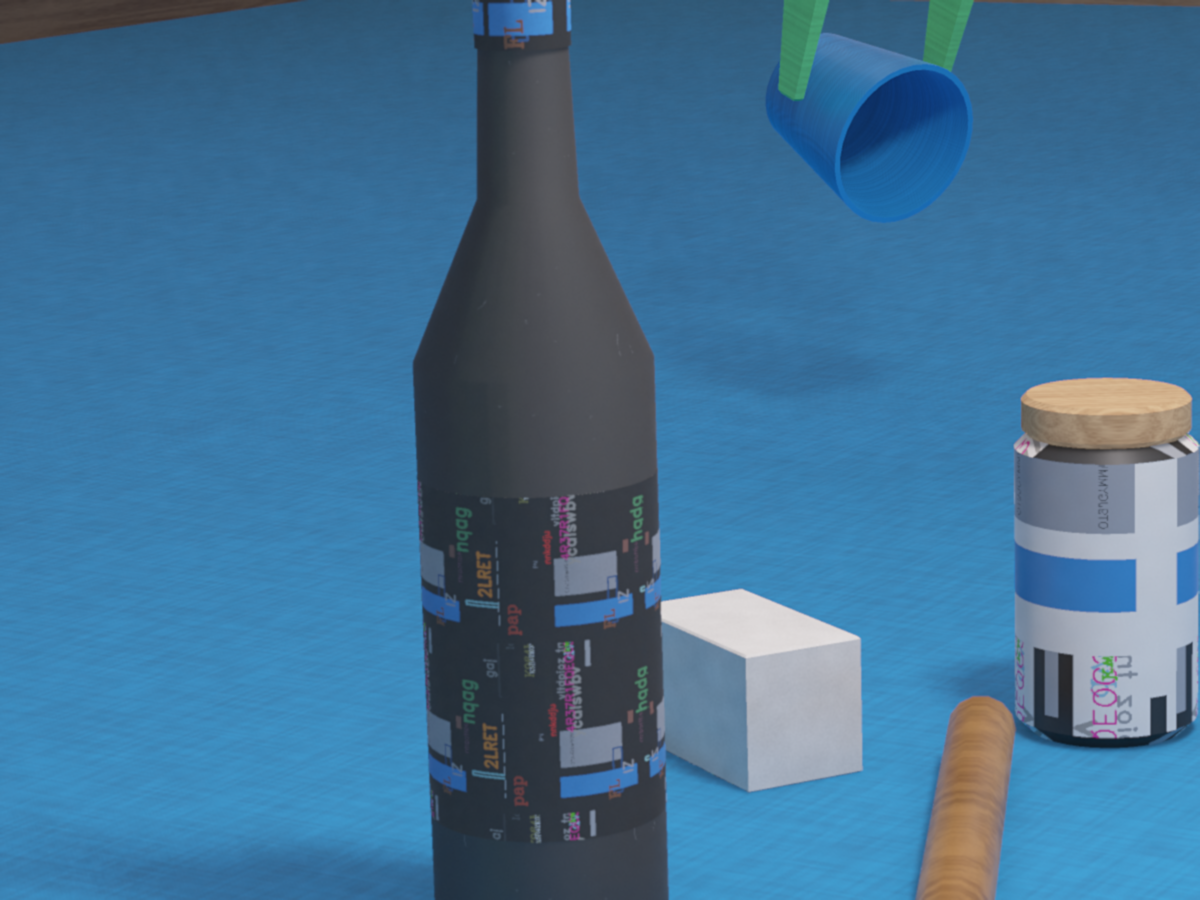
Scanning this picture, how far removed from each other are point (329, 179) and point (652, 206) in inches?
13.70

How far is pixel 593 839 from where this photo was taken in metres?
1.113

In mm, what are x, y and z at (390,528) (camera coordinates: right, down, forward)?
(-101, 38, 1719)

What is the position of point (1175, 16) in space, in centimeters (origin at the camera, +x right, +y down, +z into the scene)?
(68.5, -51.6, 424.1)

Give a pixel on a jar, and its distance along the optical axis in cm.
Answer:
(1106,562), 130.7 cm

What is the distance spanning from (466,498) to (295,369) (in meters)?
1.058

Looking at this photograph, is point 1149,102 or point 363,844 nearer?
point 363,844

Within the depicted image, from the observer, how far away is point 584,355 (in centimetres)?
108.6

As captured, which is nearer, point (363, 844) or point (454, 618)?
point (454, 618)

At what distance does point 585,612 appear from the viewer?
1.098 meters

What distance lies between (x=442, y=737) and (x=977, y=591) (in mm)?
493

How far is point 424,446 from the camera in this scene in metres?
1.107

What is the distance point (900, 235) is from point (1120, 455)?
1305 mm

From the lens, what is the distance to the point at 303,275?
8.189 ft

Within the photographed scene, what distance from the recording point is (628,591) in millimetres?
1106

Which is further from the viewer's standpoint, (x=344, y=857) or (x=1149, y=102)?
(x=1149, y=102)

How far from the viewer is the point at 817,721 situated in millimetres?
1295

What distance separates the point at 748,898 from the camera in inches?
46.23
